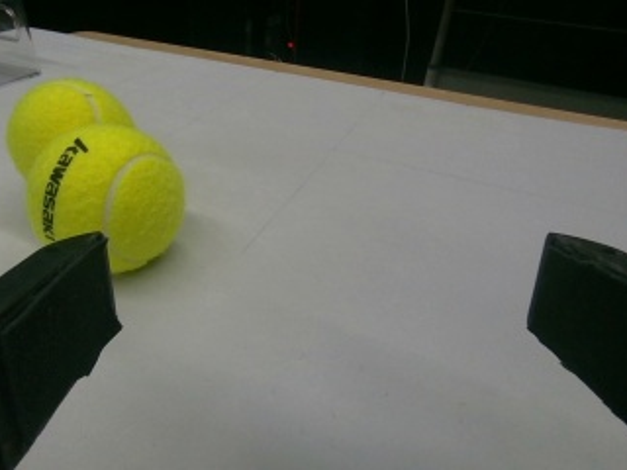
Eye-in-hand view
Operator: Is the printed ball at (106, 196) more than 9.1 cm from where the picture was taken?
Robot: yes
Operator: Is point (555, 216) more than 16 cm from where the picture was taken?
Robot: yes
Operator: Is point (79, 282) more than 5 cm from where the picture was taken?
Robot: yes
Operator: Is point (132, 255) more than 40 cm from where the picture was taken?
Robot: no
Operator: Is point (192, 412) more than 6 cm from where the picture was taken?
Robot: yes
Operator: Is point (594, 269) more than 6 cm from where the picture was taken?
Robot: yes
